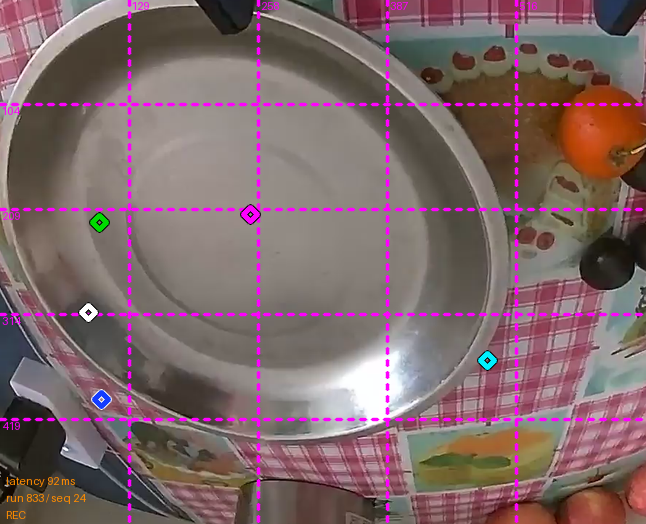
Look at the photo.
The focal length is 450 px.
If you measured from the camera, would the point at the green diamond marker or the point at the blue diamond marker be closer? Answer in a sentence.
The point at the green diamond marker and the point at the blue diamond marker differ in depth, and the closer of them is the point at the green diamond marker.
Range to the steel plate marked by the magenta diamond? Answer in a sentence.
The z-distance from the camera to the steel plate marked by the magenta diamond is 19.6 centimeters.
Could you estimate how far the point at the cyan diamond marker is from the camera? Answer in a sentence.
The point at the cyan diamond marker is at a depth of 23.9 centimeters.
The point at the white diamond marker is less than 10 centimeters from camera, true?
No
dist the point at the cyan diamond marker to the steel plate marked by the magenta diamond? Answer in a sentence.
Between the point at the cyan diamond marker and the steel plate marked by the magenta diamond, the distance is 15.2 centimeters.
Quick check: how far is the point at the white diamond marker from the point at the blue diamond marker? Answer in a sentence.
The straight-line distance between the point at the white diamond marker and the point at the blue diamond marker is 13.1 centimeters.
